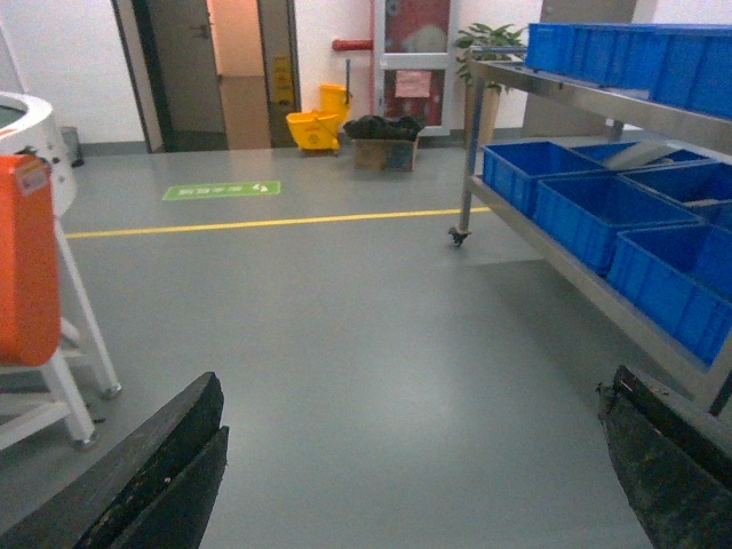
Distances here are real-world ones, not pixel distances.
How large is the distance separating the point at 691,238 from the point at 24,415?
73.97 inches

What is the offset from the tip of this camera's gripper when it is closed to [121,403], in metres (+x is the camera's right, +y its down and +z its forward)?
(-0.803, 0.345, 1.330)

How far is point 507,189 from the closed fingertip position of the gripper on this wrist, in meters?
1.915

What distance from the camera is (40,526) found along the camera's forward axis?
61mm

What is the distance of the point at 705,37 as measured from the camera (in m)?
0.958

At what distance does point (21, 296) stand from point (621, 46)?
1681mm

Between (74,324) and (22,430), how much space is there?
0.991 ft

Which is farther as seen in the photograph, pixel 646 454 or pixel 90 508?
pixel 646 454

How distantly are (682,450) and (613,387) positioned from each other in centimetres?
2.7

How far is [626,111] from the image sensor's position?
1.154 m

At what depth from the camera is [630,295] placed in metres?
1.260

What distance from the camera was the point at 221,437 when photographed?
0.113 meters

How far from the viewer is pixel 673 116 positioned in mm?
1013

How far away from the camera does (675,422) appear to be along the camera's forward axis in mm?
79

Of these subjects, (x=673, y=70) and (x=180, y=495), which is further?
(x=673, y=70)

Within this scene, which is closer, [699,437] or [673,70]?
[699,437]

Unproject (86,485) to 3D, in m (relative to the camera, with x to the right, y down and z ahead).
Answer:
(-0.042, 0.029, 0.067)

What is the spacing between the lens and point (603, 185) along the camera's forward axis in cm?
173.3

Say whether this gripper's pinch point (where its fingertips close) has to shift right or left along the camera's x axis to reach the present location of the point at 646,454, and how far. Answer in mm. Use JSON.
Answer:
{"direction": "right", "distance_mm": 45}

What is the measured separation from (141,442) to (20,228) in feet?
3.538

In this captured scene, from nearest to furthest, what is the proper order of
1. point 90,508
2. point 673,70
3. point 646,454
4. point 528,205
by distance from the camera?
point 90,508, point 646,454, point 673,70, point 528,205

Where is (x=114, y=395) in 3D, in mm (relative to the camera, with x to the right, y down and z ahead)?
(-827, 348, 1450)

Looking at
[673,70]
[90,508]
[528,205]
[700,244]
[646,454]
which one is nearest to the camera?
[90,508]

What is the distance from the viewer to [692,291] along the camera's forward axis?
3.457 feet

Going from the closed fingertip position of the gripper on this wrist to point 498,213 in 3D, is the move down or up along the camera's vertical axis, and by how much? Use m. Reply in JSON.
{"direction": "up", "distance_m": 0.326}

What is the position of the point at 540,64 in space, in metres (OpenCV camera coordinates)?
(0.646, -0.874, 1.807)

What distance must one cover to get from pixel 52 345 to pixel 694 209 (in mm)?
1853
